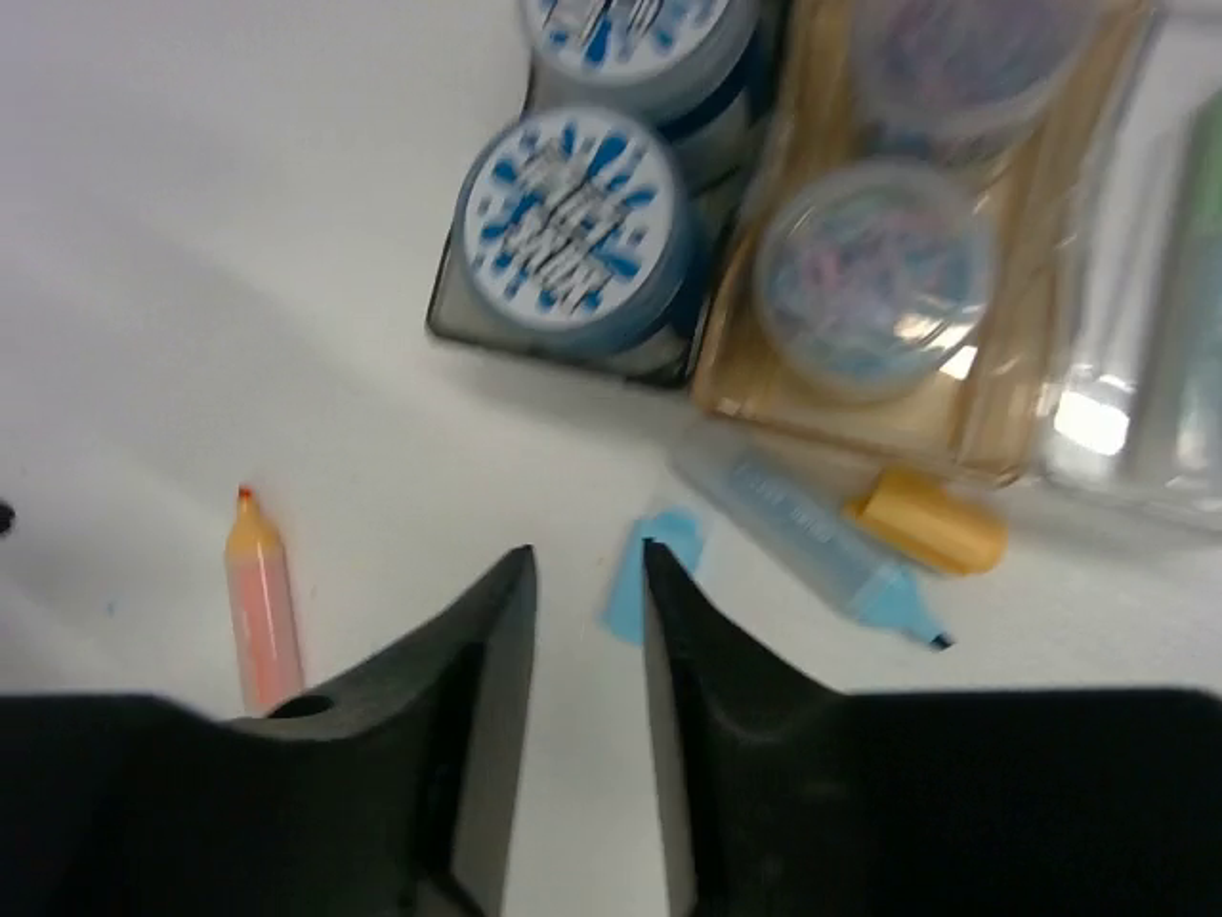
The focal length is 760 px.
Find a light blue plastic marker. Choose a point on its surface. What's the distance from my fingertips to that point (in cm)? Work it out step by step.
Where the fingertips would meet: at (588, 561), depth ≈ 14.9 cm
Light blue plastic marker: at (871, 587), depth ≈ 22.8 cm
Ahead = object depth - fingertip depth = 22.8 - 14.9 = 7.9 cm
Right of the fingertips ≈ 8.3 cm
Down from the fingertips ≈ 1.8 cm
Total distance = √(ahead² + right² + down²) = √(7.9² + 8.3² + 1.8²) = 11.6 cm
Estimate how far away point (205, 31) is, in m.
0.33
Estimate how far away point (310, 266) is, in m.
0.30
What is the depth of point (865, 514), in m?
0.22
